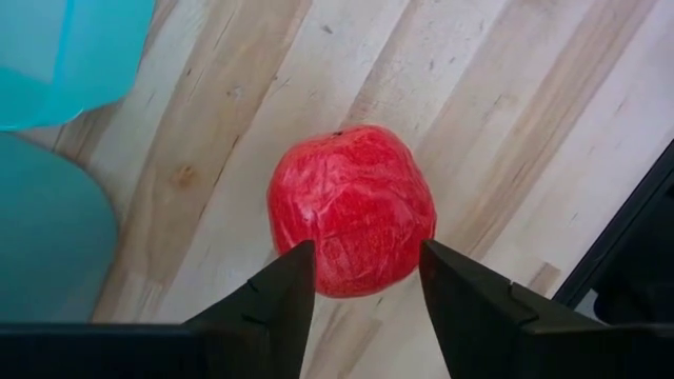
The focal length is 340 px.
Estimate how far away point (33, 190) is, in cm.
14.1
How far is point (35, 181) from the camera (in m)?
0.146
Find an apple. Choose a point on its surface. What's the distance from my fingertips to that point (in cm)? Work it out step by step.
Where the fingertips would meet: at (371, 252), depth ≈ 11.0 cm
Apple: at (351, 211), depth ≈ 12.9 cm
Ahead = object depth − fingertip depth = 12.9 − 11.0 = 1.9 cm
Right of the fingertips ≈ -0.6 cm
Down from the fingertips ≈ -1.2 cm
Straight-line distance = √(ahead² + right² + down²) = √(1.9² + (-0.6)² + (-1.2)²) = 2.3 cm
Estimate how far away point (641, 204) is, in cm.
22.1
